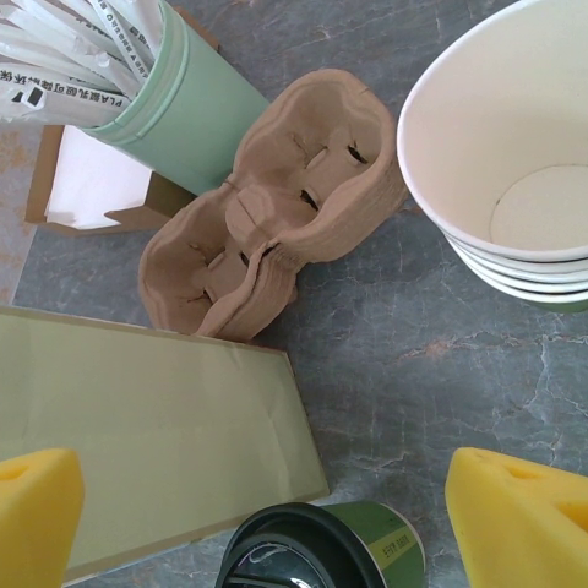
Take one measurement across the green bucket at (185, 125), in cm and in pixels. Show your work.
Physical size ≈ 9.6 cm
Edges: (147, 166), (217, 53)
Size in pixels = √((217 - 147)² + (166 - 53)²) = 133 px
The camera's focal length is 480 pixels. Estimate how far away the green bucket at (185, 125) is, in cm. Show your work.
Distance = focal length × physical size / size in pixels = 480 × 9.6 / 133 = 34.6 cm
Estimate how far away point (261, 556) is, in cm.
22.2
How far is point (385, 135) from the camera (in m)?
0.271
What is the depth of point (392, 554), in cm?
24.3
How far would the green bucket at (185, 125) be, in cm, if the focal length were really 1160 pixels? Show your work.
Distance = focal length × physical size / size in pixels = 1160 × 9.6 / 133 = 83.7 cm
